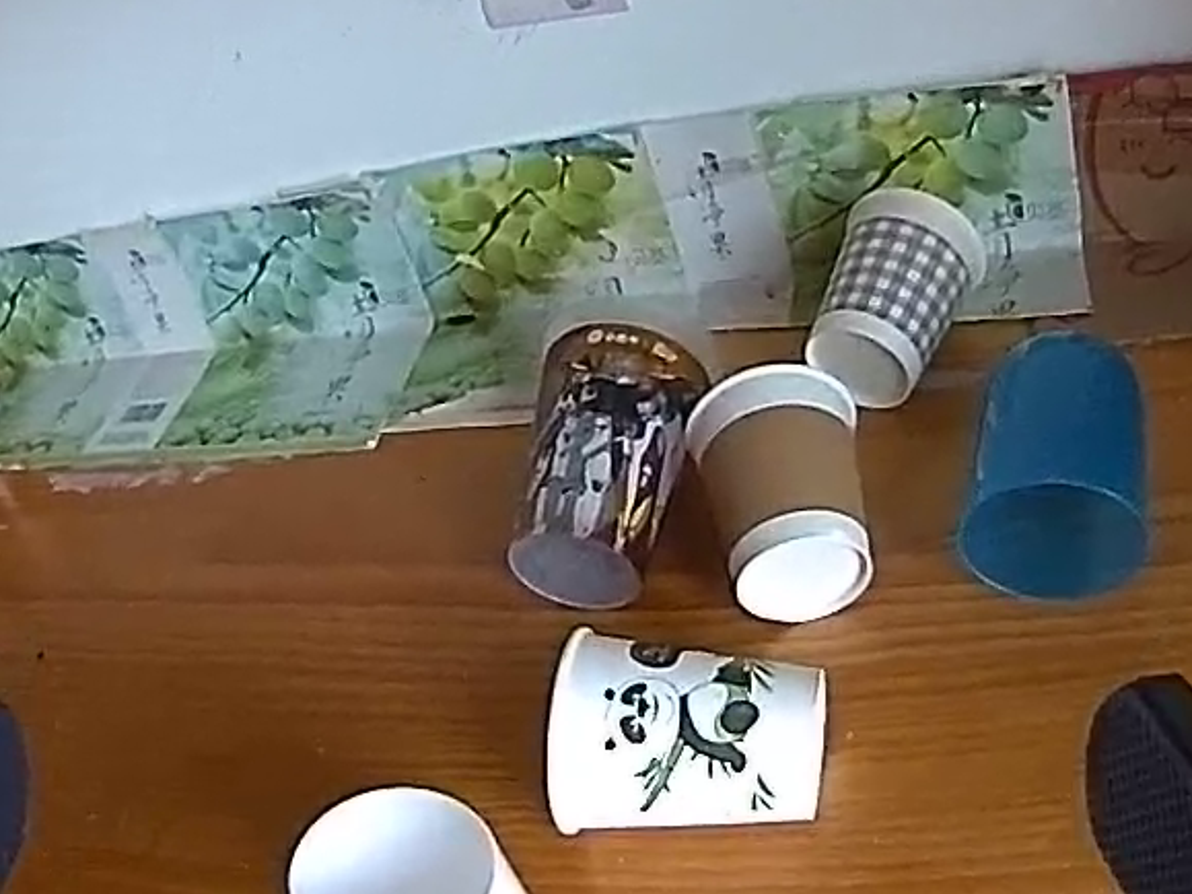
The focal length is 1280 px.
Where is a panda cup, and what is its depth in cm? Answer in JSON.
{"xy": [684, 732], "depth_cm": 39.0}
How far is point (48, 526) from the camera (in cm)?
68.9
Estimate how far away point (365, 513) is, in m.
0.619
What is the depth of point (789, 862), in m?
0.399
